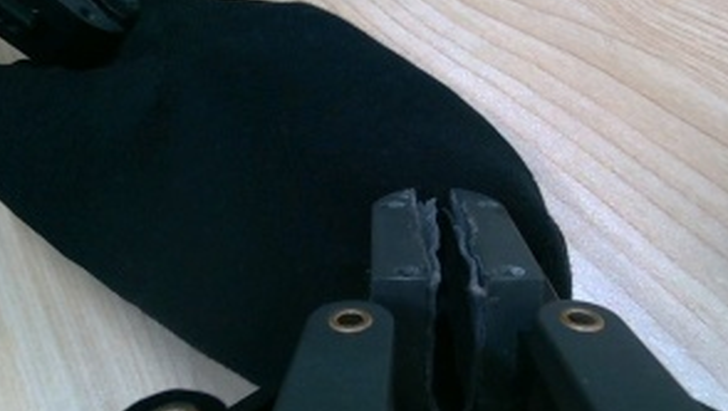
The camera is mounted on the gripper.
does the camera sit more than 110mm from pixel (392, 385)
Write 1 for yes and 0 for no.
0
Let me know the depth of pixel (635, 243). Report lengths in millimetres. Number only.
116
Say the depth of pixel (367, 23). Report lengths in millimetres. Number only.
164
